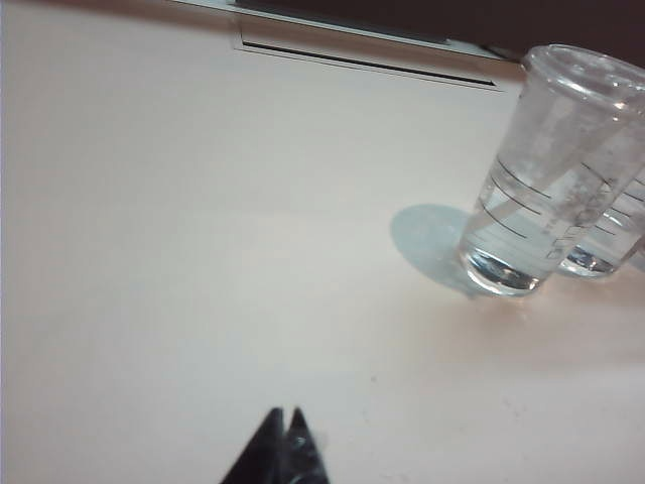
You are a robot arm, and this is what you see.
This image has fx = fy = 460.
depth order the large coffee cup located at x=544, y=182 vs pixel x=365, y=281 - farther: pixel x=365, y=281
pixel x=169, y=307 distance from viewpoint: 252mm
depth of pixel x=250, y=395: 223mm
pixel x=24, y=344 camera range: 217mm
